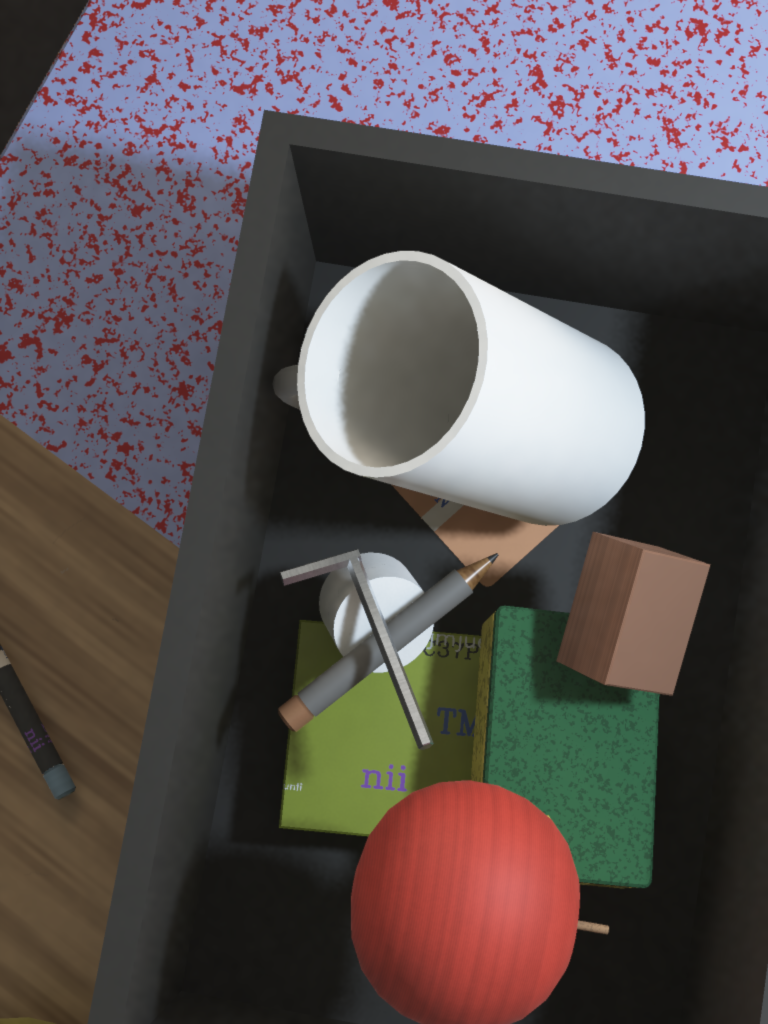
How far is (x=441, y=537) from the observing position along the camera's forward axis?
0.566 metres

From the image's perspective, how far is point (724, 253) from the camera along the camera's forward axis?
1.636 ft

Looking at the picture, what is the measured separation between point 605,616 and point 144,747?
5.84 inches

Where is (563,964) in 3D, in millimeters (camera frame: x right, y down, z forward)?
(50, 127, 419)

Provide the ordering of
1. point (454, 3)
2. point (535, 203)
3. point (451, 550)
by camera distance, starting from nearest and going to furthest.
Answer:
point (535, 203) < point (451, 550) < point (454, 3)

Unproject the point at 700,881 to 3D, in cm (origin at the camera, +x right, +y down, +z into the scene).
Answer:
(11.5, 13.5, 54.4)

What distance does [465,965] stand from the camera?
40.2 centimetres

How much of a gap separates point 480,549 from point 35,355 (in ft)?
0.624

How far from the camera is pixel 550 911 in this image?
41.0cm

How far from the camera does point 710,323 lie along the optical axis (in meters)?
0.577

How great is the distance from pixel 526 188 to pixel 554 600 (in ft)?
0.539

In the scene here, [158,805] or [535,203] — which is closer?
[158,805]

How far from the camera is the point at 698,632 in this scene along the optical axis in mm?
559

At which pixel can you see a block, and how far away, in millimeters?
[632,614], 464 millimeters

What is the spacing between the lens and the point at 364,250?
0.561 meters

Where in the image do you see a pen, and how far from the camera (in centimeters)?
[370, 650], 49.6 centimeters

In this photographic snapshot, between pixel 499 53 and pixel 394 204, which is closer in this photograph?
pixel 394 204

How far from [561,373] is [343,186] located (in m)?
0.099

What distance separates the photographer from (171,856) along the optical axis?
1.542 ft
